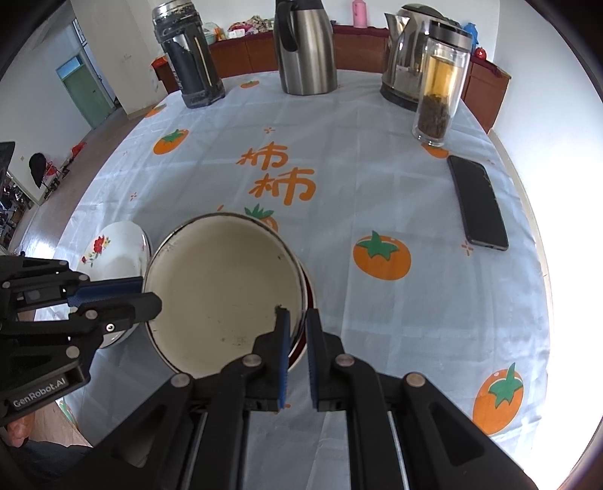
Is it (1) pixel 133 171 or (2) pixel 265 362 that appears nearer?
(2) pixel 265 362

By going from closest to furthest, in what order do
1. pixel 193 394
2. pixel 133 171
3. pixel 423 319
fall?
1. pixel 193 394
2. pixel 423 319
3. pixel 133 171

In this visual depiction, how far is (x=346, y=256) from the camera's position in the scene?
0.788ft

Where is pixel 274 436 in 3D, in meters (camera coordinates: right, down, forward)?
(-0.019, 0.167, 0.168)

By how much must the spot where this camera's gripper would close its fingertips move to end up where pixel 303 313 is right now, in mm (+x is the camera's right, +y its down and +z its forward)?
(3, -7, -7)

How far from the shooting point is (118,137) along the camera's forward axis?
2.490 m

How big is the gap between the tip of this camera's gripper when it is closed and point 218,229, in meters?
0.080

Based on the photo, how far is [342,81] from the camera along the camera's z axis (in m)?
0.448

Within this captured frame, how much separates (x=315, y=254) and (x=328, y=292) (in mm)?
44

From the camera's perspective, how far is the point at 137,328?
0.758ft

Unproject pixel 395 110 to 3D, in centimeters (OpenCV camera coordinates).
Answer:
(20.4, -30.0, 36.6)

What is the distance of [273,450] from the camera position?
0.161m

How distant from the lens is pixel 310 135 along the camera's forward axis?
341mm

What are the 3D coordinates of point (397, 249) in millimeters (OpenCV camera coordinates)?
(113, -9, 236)

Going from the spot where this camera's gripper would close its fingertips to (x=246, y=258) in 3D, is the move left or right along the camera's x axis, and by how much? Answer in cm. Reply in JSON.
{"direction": "left", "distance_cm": 3.6}

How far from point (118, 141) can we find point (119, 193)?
11.387ft

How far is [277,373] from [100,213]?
0.506 meters

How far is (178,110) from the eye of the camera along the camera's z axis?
1.639 feet

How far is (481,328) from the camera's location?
0.182 meters

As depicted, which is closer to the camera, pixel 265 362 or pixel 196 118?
pixel 265 362

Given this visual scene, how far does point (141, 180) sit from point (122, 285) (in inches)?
14.02

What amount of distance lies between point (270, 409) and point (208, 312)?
110 millimetres

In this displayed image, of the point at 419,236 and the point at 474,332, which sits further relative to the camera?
the point at 419,236

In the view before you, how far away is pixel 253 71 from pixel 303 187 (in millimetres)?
2293

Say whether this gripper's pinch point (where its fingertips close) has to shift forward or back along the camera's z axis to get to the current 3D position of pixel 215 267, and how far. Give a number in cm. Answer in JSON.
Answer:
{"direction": "forward", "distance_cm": 3.5}

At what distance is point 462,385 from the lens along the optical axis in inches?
6.33

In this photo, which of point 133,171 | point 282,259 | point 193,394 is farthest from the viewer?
point 133,171
